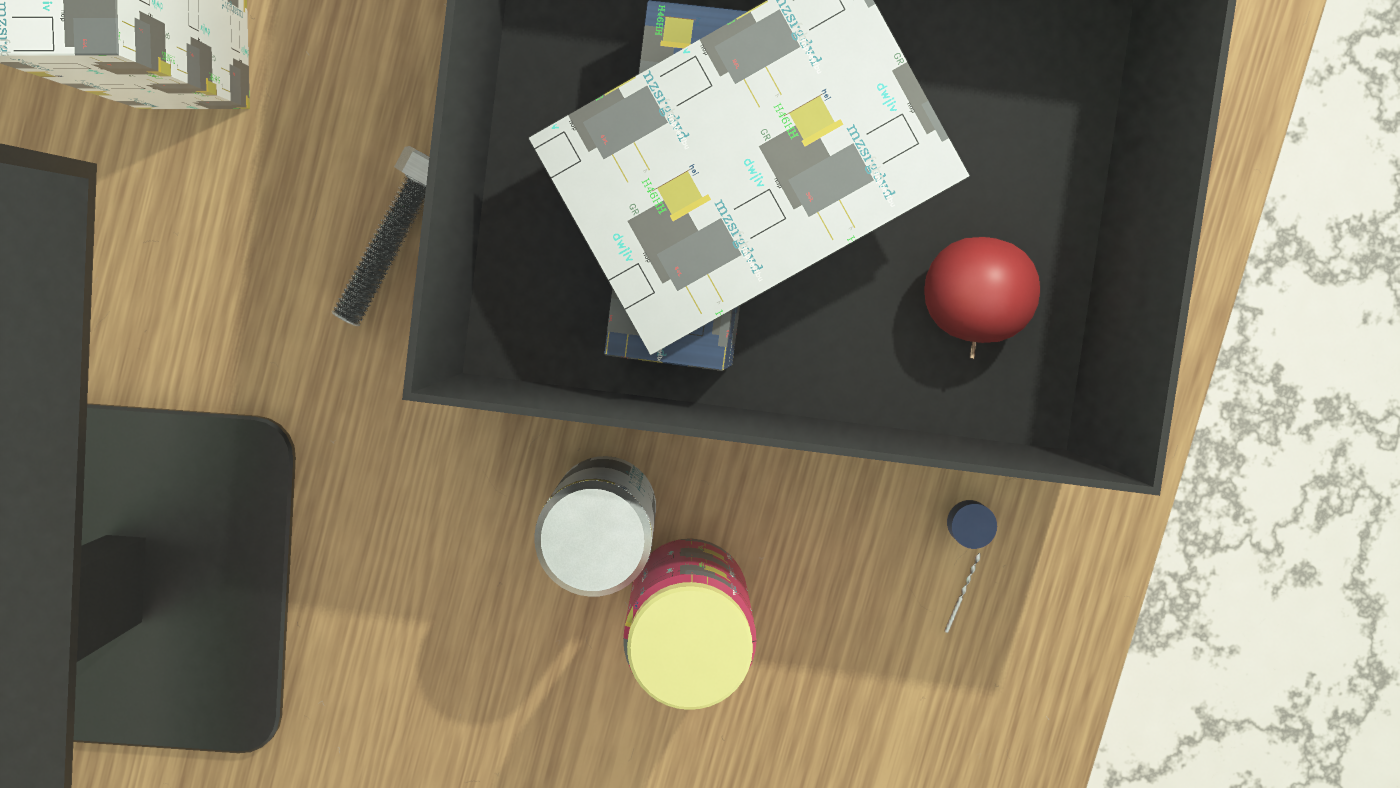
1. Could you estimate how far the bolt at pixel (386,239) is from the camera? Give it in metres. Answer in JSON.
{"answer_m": 0.863}
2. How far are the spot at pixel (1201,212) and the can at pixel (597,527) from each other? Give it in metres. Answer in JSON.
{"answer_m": 0.364}
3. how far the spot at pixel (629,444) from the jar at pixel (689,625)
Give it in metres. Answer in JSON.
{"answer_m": 0.166}
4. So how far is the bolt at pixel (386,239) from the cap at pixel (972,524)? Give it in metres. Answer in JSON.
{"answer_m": 0.410}
